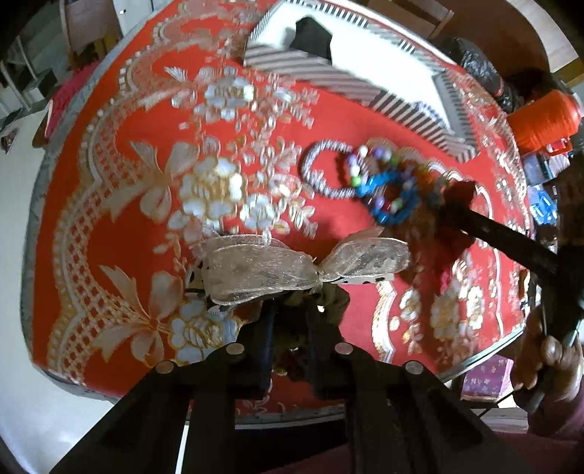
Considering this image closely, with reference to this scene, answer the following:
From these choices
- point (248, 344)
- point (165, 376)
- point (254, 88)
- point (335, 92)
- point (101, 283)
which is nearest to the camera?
point (165, 376)

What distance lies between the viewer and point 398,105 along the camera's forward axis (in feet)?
0.69

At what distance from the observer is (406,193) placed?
0.20m

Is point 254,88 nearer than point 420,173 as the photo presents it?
Yes

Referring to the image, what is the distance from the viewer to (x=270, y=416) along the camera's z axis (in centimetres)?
13.3

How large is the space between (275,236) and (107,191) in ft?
0.47

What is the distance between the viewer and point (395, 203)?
0.618 feet

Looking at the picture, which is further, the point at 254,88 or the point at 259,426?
the point at 254,88

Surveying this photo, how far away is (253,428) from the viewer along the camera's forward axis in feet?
0.43

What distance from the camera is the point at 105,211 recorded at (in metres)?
0.13

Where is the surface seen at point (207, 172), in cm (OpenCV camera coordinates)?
(-6.4, -4.9, 16.2)

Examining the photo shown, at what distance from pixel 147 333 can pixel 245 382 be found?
0.11 m

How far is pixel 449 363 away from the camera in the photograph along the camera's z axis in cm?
18.7

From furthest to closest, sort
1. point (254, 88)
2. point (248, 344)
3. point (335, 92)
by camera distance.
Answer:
point (335, 92) → point (254, 88) → point (248, 344)

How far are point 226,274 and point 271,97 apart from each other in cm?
17.7

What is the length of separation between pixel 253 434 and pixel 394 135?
1.076 feet

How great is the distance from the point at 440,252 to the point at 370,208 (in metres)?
0.10

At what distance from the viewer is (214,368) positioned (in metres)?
0.07

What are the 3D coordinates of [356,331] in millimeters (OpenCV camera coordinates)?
(52, 76, 170)

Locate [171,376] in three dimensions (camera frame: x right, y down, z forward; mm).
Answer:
(-41, 47, 59)

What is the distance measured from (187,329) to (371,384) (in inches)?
4.90

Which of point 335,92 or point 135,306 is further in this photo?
point 335,92

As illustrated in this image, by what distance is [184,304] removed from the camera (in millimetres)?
139
